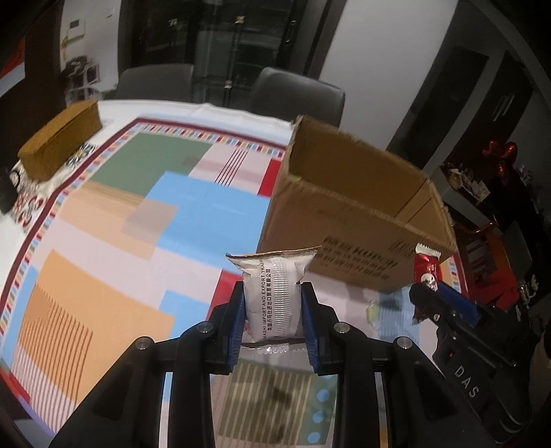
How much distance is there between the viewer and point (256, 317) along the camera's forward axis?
0.322 feet

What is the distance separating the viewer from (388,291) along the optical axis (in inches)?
11.63

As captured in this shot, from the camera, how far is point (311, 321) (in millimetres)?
80

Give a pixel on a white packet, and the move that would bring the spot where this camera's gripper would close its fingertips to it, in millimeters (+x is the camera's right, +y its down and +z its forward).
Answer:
[273,293], offset (0, -7, -32)

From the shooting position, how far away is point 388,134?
1.152 metres

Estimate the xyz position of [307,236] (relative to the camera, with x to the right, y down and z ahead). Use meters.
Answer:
(0.038, 0.003, 0.232)

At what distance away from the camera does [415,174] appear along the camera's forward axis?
0.272m

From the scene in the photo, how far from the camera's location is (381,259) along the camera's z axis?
231mm

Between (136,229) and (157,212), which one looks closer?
(136,229)

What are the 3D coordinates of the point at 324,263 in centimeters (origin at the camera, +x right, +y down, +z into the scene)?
(6.8, 3.8, 27.0)

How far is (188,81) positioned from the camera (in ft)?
1.887

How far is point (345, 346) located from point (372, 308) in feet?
0.843

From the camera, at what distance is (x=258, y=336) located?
100 millimetres

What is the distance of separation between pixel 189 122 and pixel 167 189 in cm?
26.7

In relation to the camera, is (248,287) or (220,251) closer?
(248,287)

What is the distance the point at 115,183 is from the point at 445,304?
0.492m

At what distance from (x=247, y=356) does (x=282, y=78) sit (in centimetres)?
90.4
